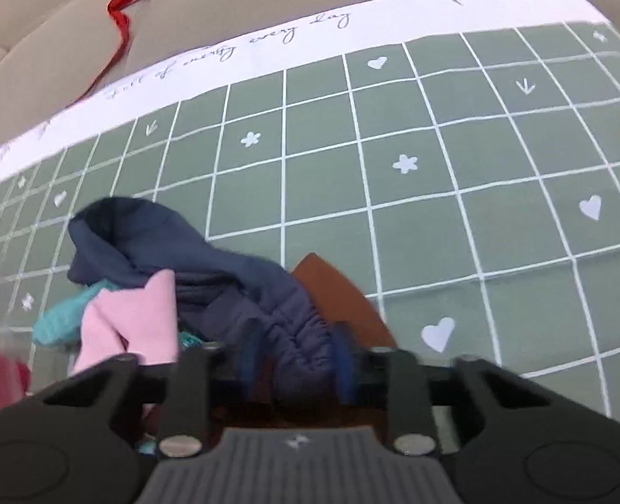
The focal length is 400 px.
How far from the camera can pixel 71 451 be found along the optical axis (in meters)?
0.050

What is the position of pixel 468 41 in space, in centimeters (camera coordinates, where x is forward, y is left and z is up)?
(25.2, -11.9, 15.6)

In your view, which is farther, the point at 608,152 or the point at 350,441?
the point at 608,152

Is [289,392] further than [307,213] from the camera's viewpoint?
No

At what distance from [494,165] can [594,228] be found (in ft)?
0.212

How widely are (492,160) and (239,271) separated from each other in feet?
0.476

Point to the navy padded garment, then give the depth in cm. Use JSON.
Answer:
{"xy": [252, 299], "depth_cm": 16.0}

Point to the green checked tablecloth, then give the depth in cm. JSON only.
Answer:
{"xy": [492, 176], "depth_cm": 19.3}

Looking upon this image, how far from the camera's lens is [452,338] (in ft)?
0.530

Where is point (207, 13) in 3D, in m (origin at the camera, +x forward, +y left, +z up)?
(0.409, 0.123, 0.287)

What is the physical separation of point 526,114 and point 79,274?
0.930ft

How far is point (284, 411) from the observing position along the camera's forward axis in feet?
0.431

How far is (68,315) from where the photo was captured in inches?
7.70

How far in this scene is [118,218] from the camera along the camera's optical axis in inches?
8.56

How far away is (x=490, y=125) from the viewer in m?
0.210

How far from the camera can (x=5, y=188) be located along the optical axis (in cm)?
36.1

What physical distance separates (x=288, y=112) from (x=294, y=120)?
0.011m

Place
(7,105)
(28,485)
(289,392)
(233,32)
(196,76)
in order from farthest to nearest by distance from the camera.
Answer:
1. (7,105)
2. (233,32)
3. (196,76)
4. (289,392)
5. (28,485)

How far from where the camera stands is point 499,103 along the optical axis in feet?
0.706
